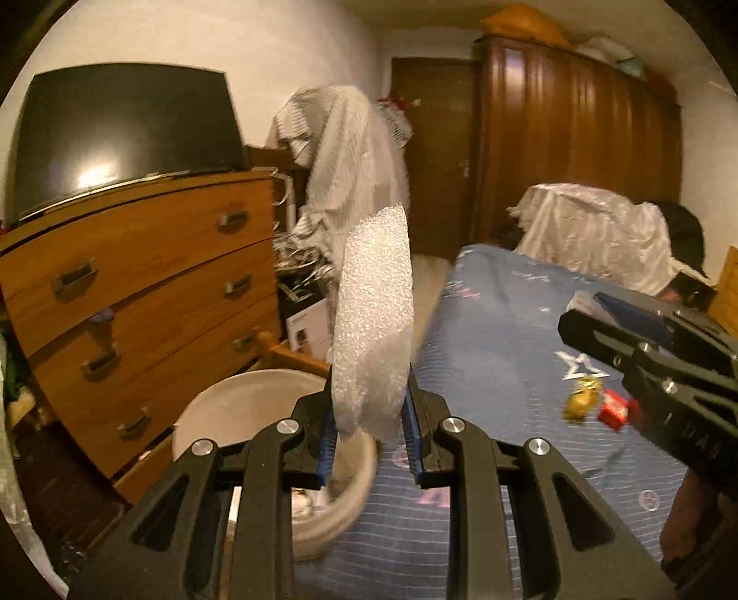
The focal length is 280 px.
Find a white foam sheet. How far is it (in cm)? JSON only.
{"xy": [372, 336], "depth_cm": 8.0}
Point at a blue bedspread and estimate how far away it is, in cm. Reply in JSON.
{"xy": [493, 353], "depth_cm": 50.7}
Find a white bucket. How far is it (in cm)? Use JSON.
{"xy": [234, 409], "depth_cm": 35.7}
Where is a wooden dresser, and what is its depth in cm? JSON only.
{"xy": [139, 292], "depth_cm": 43.3}
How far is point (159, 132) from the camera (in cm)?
52.5
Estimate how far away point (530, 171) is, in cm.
165.2
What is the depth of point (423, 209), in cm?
253.7
